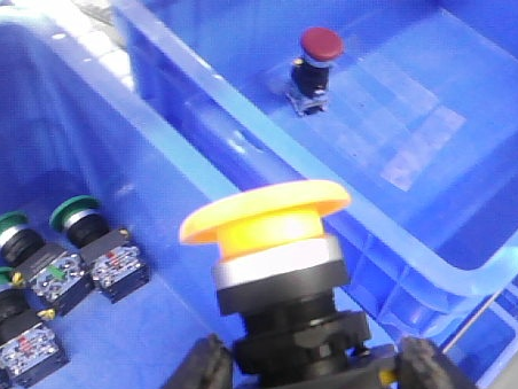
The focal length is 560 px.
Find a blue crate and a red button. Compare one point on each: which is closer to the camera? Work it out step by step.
Blue crate: at (479, 117), depth ≈ 59.5 cm
Red button: at (322, 43), depth ≈ 49.6 cm
Depths: 49.6 < 59.5
Closer to the camera: red button
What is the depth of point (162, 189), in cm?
33.4
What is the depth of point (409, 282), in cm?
30.8
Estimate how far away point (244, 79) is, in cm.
55.3
